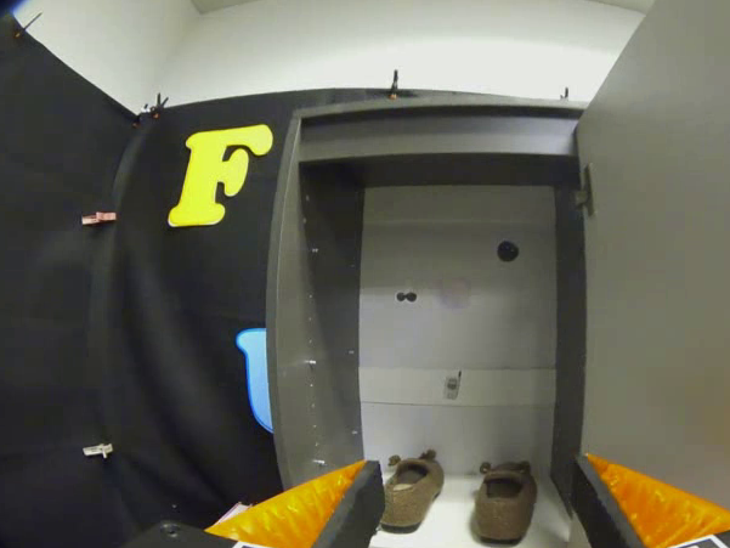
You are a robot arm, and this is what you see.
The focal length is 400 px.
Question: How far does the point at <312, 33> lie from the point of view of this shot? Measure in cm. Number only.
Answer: 97.5

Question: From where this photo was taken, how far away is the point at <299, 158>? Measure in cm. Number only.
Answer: 44.3

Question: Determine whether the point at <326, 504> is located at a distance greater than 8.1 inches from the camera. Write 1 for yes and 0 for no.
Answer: 0

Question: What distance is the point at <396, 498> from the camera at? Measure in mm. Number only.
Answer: 431

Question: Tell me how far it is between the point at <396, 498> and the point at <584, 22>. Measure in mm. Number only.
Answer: 1472

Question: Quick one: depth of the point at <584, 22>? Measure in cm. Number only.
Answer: 88.2

